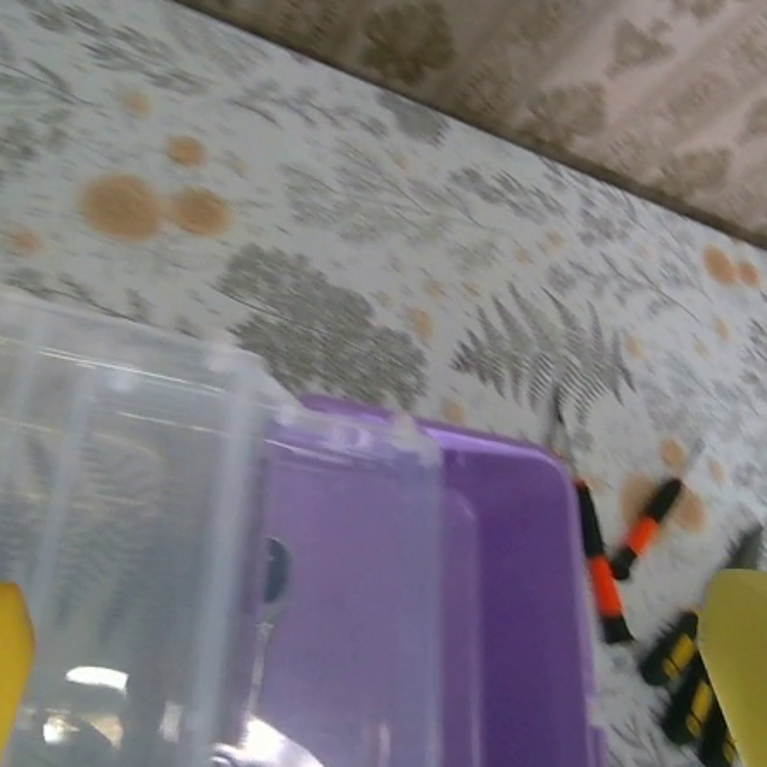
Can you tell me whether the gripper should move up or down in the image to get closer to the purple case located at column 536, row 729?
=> down
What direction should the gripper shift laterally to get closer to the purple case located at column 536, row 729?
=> right
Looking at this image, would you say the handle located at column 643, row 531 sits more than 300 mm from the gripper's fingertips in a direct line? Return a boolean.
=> true
